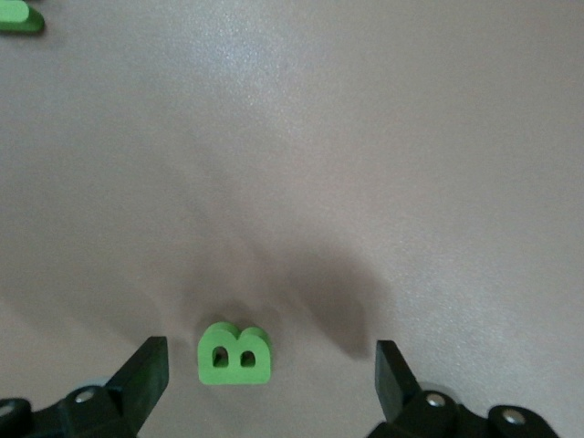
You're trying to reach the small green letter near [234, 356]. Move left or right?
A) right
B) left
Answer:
B
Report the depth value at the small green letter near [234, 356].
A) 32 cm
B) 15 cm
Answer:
B
